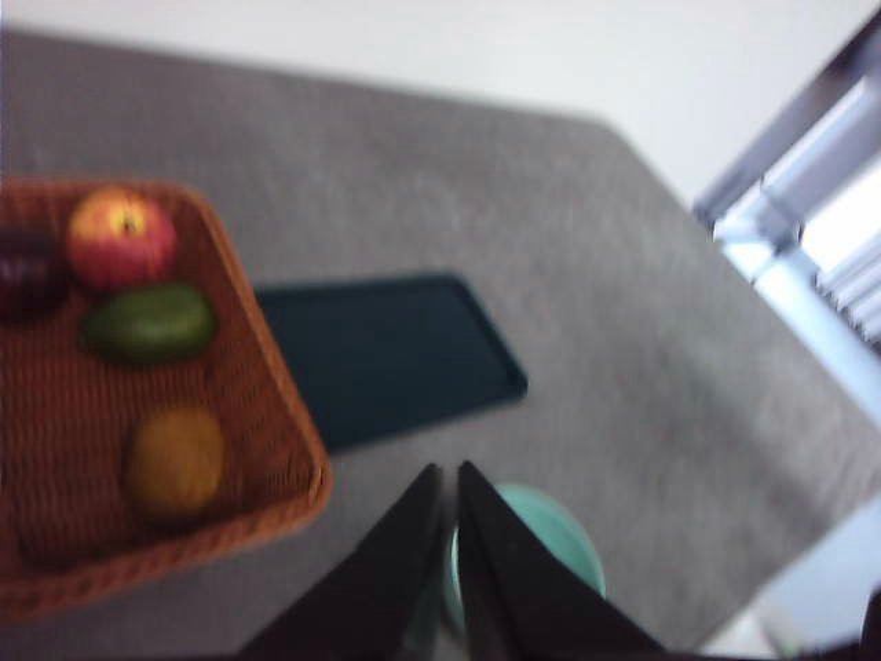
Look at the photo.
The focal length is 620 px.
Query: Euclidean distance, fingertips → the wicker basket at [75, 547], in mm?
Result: Around 325 millimetres.
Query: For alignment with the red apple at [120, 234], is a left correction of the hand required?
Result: Yes.
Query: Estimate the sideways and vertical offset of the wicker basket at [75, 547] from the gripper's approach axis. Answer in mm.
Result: Left 212 millimetres and down 166 millimetres.
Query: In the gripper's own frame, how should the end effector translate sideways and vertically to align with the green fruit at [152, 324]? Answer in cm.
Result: Left 19.5 centimetres and down 6.7 centimetres.
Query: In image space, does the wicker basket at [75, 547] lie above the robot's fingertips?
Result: No.
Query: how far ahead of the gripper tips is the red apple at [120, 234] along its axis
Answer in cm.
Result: Around 30.6 centimetres.
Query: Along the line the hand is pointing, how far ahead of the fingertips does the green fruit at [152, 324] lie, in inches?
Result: Around 10.9 inches.
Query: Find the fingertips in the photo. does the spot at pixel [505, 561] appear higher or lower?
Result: Lower.
